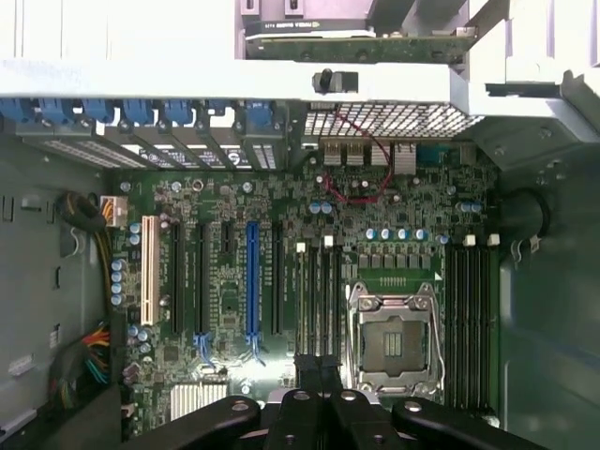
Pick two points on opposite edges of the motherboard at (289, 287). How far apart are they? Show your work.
True size ≈ 31.5 cm
Opposite edges: (113, 304), (490, 268)
Size in pixels = sqrt((490 - 113)^2 + (304 - 268)^2) = 379 px
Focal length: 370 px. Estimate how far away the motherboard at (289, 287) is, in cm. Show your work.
Distance from the camera = focal length * true size / size in pixels = 370 * 31.5 / 379 = 30.8 cm
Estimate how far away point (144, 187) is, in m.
0.310
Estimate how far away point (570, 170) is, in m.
0.232
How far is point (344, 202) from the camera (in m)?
0.314
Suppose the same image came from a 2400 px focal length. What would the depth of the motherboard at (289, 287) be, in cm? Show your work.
Distance from the camera = focal length * true size / size in pixels = 2400 * 31.5 / 379 = 199.5 cm
